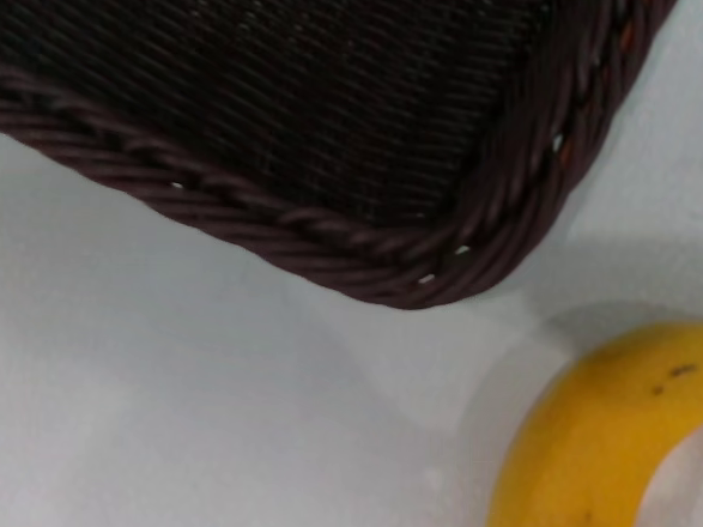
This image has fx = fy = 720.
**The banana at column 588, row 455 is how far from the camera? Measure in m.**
Approximately 0.216m.

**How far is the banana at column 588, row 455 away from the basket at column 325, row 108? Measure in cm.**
Approximately 14.5cm.

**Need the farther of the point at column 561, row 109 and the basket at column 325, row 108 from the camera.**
The basket at column 325, row 108.

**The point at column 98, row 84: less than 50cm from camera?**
Yep.

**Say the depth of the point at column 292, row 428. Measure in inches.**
Approximately 9.5in.

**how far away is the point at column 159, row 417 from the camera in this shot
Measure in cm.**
Approximately 24.6cm.

